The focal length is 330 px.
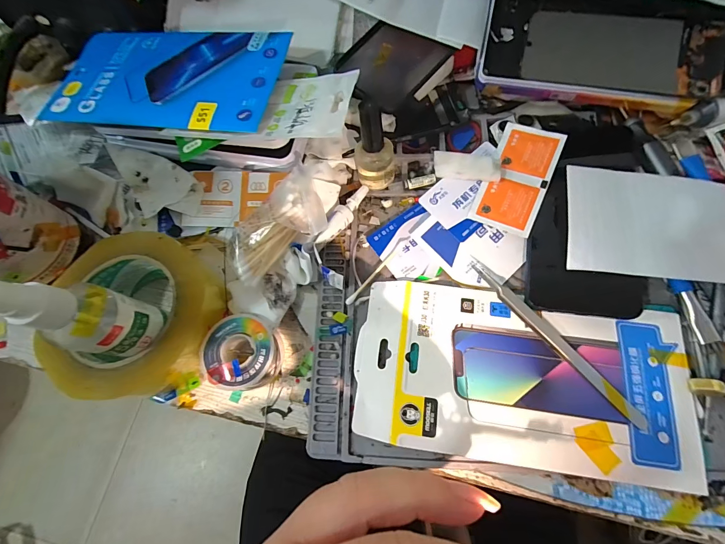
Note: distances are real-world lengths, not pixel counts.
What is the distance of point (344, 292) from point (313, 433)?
11.0cm

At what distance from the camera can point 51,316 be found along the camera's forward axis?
0.173m

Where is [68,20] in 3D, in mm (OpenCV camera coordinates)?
(-311, -266, 353)

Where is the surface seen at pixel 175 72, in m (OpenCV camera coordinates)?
(-0.165, -0.175, 0.294)

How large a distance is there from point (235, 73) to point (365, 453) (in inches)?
12.65

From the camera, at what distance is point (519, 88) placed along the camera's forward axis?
0.980 ft

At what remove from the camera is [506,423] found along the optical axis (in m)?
0.231

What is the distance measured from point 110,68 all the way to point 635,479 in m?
0.535

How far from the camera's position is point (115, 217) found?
1.010 ft

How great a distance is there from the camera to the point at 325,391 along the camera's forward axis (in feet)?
0.838

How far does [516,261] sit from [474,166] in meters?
0.087

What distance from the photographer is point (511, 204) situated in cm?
27.7

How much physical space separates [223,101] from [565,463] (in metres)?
0.366

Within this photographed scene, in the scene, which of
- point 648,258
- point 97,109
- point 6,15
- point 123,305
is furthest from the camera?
point 6,15

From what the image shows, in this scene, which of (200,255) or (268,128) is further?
(200,255)

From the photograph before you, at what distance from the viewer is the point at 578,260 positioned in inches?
9.54

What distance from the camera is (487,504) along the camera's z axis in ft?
0.377

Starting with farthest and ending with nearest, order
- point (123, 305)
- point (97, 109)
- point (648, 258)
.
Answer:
1. point (97, 109)
2. point (648, 258)
3. point (123, 305)

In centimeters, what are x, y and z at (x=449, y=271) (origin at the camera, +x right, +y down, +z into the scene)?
(7.2, -0.1, 27.6)

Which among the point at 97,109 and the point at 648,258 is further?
the point at 97,109

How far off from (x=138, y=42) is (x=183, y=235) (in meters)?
0.199

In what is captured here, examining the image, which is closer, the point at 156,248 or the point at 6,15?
the point at 156,248

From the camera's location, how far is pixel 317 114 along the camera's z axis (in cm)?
25.2
